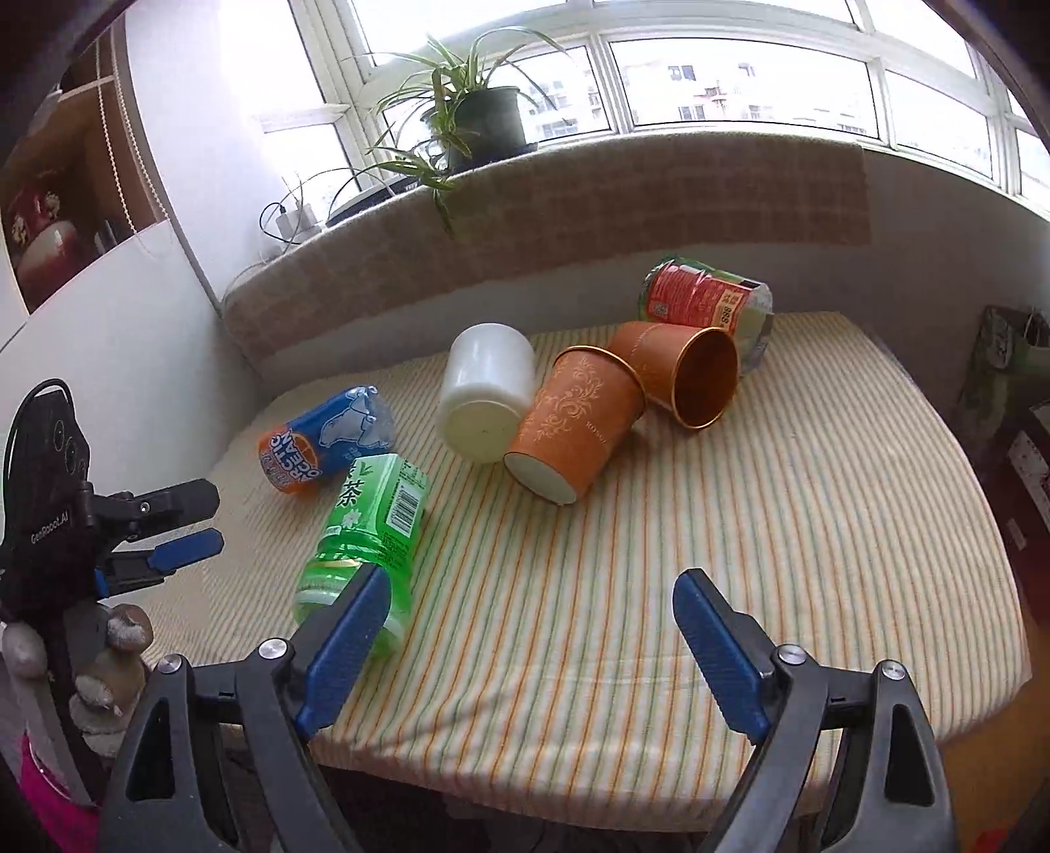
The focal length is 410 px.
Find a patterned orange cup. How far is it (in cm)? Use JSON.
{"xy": [588, 404], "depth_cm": 23.7}
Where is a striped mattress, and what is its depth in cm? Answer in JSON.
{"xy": [545, 685], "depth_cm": 17.9}
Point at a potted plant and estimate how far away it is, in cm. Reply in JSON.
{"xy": [472, 117], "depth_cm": 39.8}
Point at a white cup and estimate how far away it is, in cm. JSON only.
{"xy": [490, 374], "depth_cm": 27.1}
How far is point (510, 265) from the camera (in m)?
0.430
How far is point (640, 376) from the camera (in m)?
0.264
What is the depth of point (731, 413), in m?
0.277
